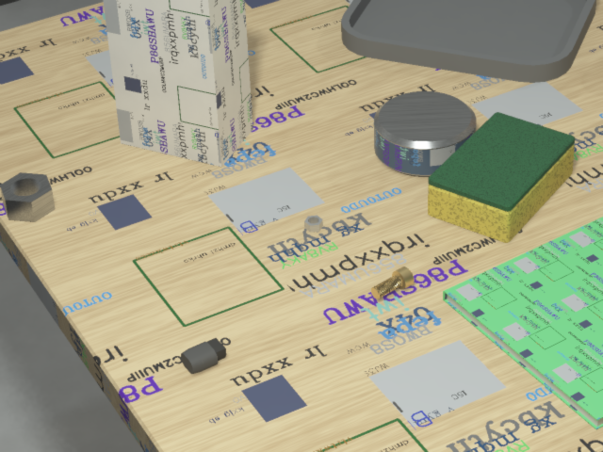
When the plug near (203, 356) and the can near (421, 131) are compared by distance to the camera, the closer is the plug.
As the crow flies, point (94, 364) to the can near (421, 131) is 0.34 metres.
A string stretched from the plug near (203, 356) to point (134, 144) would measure 0.30 metres.
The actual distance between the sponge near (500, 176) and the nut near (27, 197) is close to 0.38 metres.
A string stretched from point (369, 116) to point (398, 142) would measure 0.10 metres.
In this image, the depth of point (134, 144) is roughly 1.42 metres.
